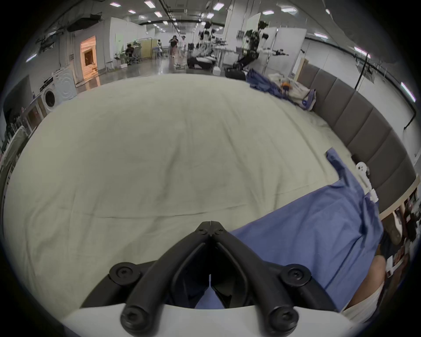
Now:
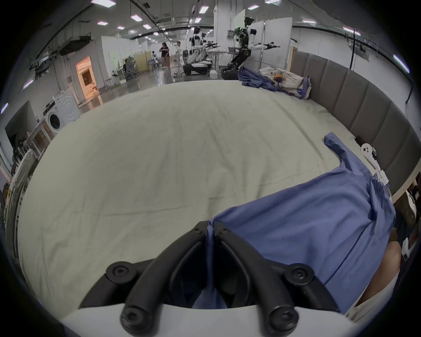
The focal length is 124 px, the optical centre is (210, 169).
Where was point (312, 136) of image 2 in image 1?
[316, 149]
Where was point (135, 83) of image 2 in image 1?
[136, 69]
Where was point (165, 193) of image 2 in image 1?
[177, 196]
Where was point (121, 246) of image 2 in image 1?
[124, 256]
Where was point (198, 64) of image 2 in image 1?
[203, 59]
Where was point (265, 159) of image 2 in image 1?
[278, 167]
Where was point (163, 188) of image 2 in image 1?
[176, 190]
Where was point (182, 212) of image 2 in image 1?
[199, 219]
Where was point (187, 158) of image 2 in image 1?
[201, 157]
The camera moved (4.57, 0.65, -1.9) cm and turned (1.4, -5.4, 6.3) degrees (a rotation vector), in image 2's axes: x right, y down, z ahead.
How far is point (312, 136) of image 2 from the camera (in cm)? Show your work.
Match in image 1: (316, 149)
Lens distortion: too large to triangulate
Depth ≈ 29.5 cm
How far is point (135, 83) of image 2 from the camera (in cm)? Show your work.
Match in image 1: (136, 69)
Lens distortion: too large to triangulate
Depth ≈ 329.6 cm
